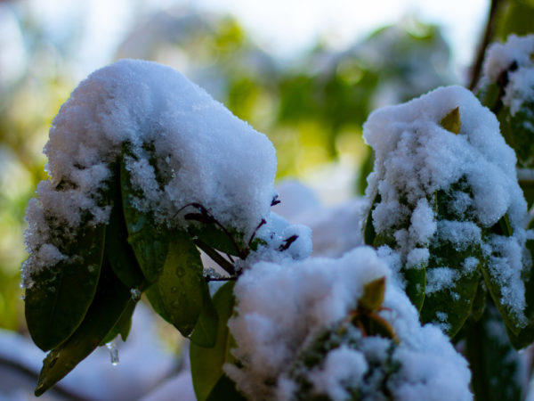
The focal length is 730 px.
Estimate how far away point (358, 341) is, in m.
0.316
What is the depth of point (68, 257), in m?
0.364
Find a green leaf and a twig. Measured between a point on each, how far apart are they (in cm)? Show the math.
Green leaf: pixel (87, 331), depth ≈ 36.6 cm
Twig: pixel (215, 257), depth ≈ 38.2 cm
Gap across the image ≈ 7.3 cm
Depth gap = 38.2 − 36.6 = 1.6 cm
Total distance = √(gap across the image² + depth gap²) = √(7.3² + 1.6²) = 7.5 cm
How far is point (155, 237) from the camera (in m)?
0.364
